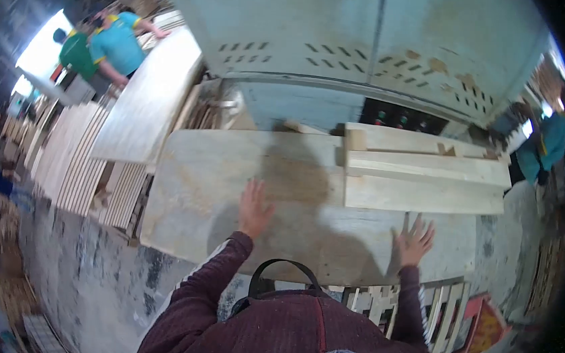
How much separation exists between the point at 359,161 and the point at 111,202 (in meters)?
1.632

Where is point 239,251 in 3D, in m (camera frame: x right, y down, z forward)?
(-0.095, 0.169, 0.436)

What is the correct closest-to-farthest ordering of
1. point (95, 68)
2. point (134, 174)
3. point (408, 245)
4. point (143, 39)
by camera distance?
point (408, 245), point (134, 174), point (95, 68), point (143, 39)

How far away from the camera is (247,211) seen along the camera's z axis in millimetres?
533

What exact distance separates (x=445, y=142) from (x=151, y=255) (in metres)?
2.071

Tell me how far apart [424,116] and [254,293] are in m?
0.830

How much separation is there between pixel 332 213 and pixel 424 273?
403 mm

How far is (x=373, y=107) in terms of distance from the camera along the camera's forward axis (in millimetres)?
677

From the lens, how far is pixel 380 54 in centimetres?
41.5

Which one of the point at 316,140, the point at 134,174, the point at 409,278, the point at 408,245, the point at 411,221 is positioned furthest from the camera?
the point at 134,174

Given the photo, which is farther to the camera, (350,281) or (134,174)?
(134,174)

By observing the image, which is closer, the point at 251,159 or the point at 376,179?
the point at 376,179

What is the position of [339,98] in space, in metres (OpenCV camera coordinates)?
(0.209, -0.275, 0.682)

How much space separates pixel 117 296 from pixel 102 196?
1175 mm

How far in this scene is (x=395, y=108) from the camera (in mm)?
656

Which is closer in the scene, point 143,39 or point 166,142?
point 166,142

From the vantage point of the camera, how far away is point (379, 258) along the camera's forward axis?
0.535m

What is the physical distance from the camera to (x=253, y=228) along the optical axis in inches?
19.81

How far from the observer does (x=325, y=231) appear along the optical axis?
582mm

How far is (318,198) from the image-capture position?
2.011 ft

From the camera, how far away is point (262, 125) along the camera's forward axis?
98.2 centimetres

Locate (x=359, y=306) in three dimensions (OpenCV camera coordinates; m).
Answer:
(0.490, 0.792, 1.021)

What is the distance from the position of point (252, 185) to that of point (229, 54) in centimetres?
40.3
